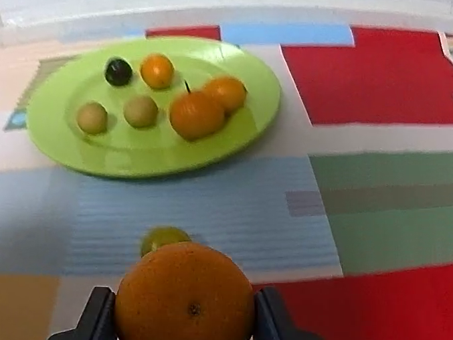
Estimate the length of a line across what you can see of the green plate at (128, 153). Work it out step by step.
Physical size: about 21.3 cm
Opposite edges: (27, 120), (280, 94)
Size in the image = sqrt((280 - 27)^2 + (120 - 94)^2) = 254 px
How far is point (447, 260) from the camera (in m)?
0.221
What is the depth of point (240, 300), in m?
0.106
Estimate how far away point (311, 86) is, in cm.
37.2
